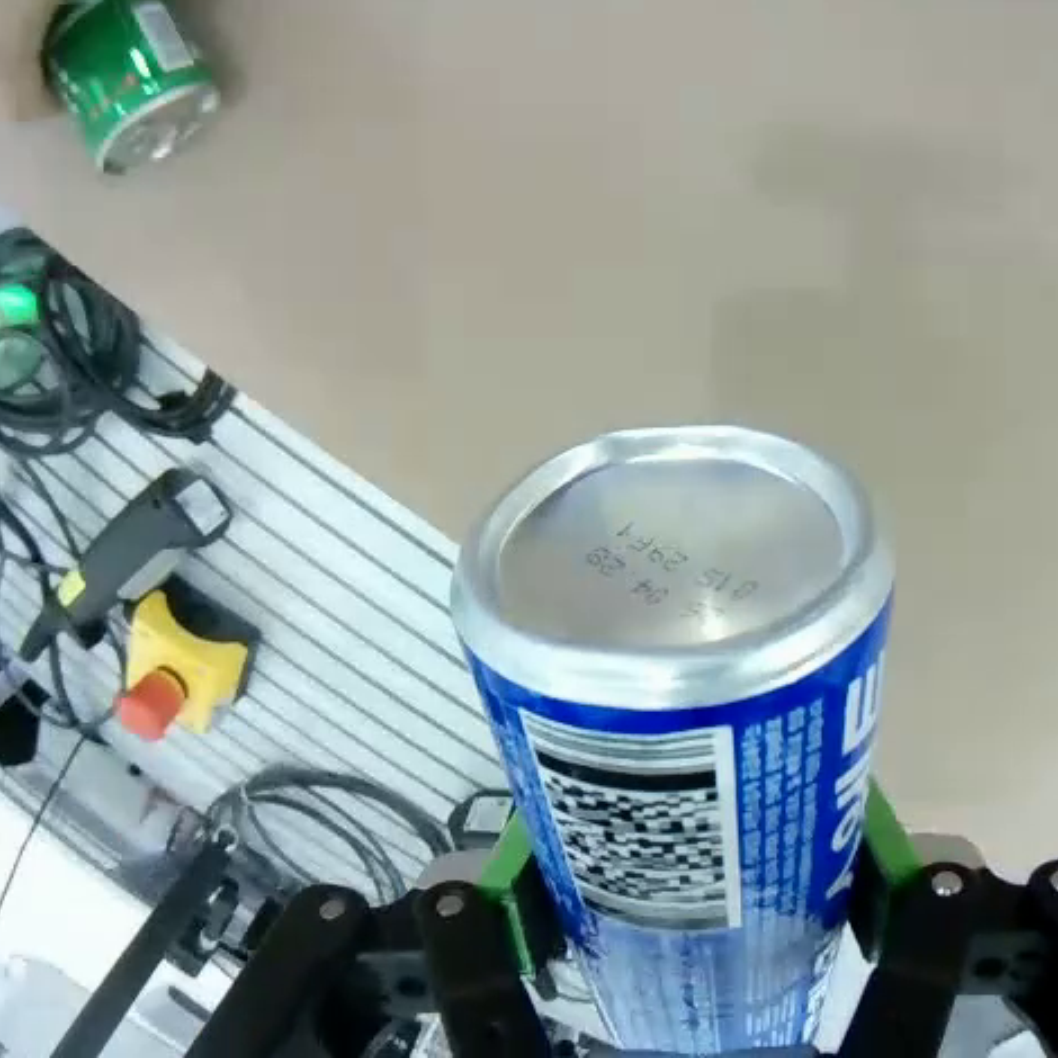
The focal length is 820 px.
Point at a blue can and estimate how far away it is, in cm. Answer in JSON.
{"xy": [680, 698], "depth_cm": 7.4}
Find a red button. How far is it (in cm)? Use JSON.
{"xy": [149, 712], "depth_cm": 41.2}
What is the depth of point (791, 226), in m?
0.182
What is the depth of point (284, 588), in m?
0.422
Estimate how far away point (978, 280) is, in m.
0.180
